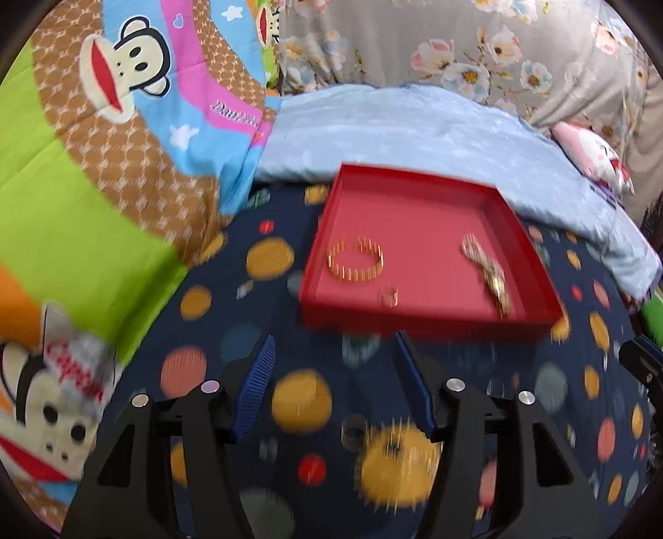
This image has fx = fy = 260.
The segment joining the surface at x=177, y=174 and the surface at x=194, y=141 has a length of 8 cm.
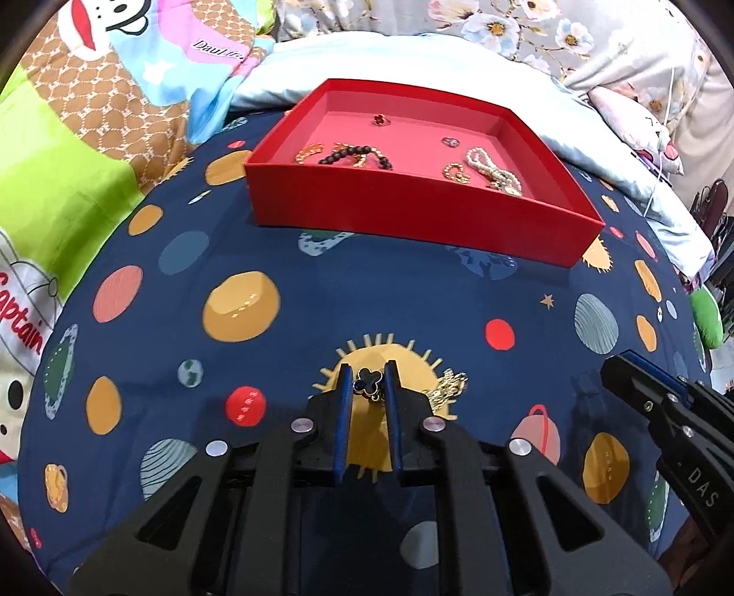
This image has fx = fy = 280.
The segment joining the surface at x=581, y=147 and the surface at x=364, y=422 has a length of 48 cm.
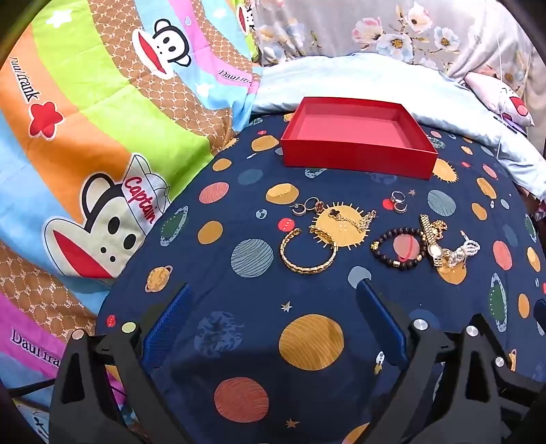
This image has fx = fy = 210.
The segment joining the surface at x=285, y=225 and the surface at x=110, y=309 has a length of 26 cm.
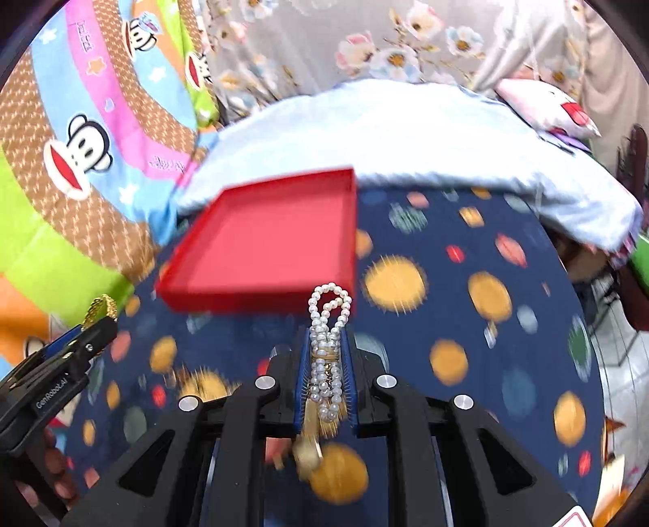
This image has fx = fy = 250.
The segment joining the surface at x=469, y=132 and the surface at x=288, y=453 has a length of 71 cm.
